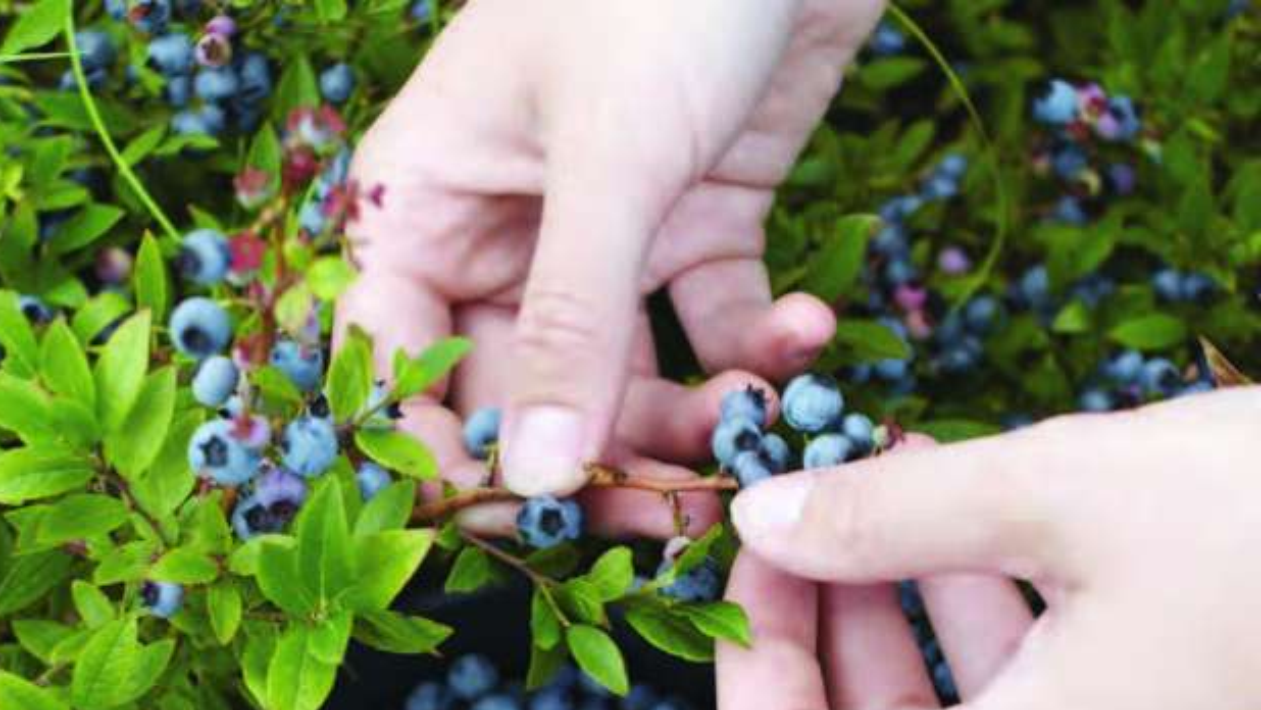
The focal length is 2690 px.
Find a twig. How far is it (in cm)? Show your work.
Pixel: (592, 480)
Endpoints: (417, 509), (727, 476)
Size in the image = sqrt((727 - 417)^2 + (509 - 476)^2) = 312 px
Physical size: about 6.3 cm
Depth = focal length * physical size / size in the image = 2690 * 6.3 / 312 = 54.3 cm
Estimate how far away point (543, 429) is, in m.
0.549
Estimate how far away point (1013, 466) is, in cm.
50.8
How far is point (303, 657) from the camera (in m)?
0.512
